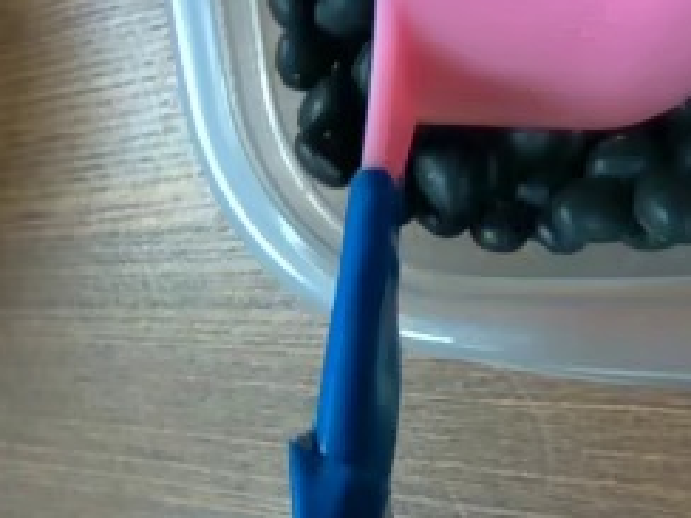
Q: Report the depth value at the surface at column 83, row 273. No need to be exact.
A: about 237 mm
Q: how far away is the surface at column 480, row 69 from the camera in this shot
No need to be exact.
A: about 102 mm
Q: Camera distance of the surface at column 570, row 307? No need to be exact.
A: about 109 mm
Q: Quick one: the surface at column 123, row 188 or the surface at column 460, row 335, which is farther out from the camera?
A: the surface at column 123, row 188
Q: What's the distance from my viewpoint to the surface at column 117, row 15? No need to be exact.
A: about 223 mm
Q: what is distance of the surface at column 26, row 191 to the camera
No need to be exact.
A: about 244 mm
